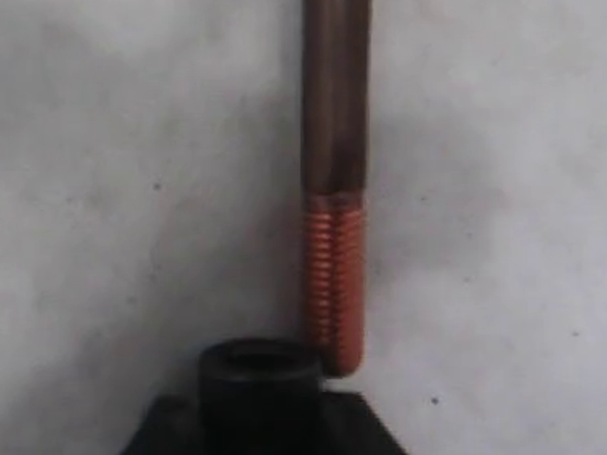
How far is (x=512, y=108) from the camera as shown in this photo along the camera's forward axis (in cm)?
13.7

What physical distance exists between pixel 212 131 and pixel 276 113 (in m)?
0.01

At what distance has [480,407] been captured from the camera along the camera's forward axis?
0.14 m

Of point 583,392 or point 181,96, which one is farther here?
point 583,392

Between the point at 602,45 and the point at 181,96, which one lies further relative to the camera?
the point at 602,45

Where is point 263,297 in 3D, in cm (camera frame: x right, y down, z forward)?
(-0.6, 1.1, 12.1)

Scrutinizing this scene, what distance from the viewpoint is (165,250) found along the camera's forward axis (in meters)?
0.11

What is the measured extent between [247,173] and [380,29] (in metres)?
0.03

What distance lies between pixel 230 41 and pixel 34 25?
2.7 centimetres

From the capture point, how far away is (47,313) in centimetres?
10.7

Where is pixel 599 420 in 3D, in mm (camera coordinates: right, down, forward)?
(56, 36, 156)

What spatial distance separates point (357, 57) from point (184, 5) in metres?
0.03

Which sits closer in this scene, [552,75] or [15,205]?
[15,205]

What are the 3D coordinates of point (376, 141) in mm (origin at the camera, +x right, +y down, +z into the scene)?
(11, -14, 126)

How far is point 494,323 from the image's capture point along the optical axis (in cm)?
14.1

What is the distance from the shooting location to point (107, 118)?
107mm

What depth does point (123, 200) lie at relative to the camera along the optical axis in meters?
0.11

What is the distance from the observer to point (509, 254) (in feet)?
0.46

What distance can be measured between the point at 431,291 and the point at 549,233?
2.6 centimetres

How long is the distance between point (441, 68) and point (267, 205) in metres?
0.04

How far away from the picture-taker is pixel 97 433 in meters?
0.11
